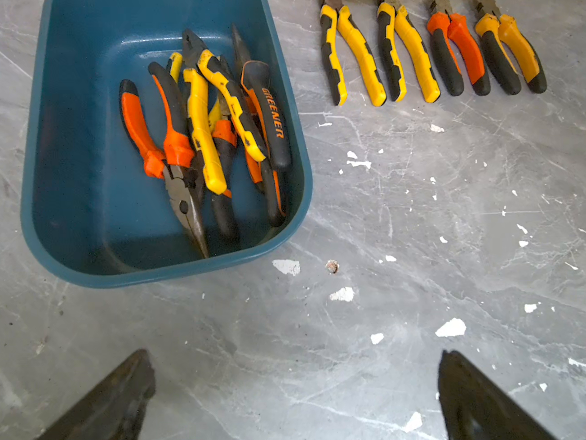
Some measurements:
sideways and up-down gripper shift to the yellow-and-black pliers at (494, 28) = 24.4 cm to the right, 9.3 cm up.
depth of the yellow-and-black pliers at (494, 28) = 36.2 cm.
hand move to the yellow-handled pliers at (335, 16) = 4.8 cm to the right, 10.3 cm up, 31.6 cm forward.
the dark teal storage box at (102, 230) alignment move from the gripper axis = 13.9 cm to the left, 3.3 cm down.
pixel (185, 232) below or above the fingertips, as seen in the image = Above.
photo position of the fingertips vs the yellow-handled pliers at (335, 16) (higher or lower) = Lower.
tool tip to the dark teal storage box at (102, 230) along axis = 12.4 cm.
